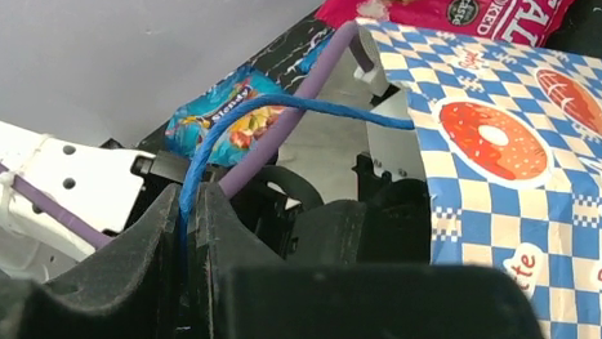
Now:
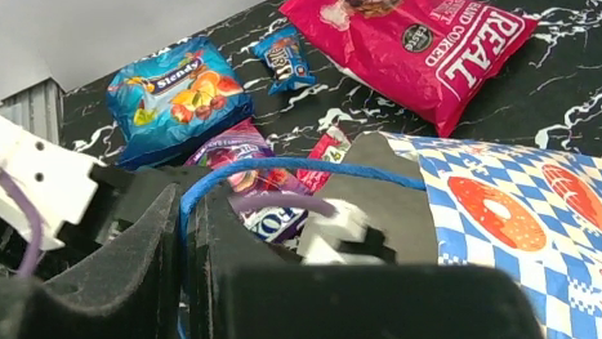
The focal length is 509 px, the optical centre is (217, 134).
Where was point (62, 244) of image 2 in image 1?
hidden
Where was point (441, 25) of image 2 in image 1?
out of view
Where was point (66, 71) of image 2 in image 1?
[125, 129]
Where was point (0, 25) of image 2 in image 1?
[57, 96]
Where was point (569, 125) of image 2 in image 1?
out of view
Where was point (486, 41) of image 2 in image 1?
out of view
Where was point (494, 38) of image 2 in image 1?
out of view
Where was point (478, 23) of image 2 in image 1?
out of view
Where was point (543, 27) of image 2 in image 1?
out of view
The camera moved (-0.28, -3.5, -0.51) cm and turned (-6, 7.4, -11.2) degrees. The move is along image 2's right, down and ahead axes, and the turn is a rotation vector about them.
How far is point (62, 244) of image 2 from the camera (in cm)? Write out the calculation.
In image 1: hidden, so can't triangulate
Depth by eye: about 32.4 cm
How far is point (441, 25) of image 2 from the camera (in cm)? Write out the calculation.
In image 1: out of view, so can't triangulate
Depth by eye: about 55.4 cm
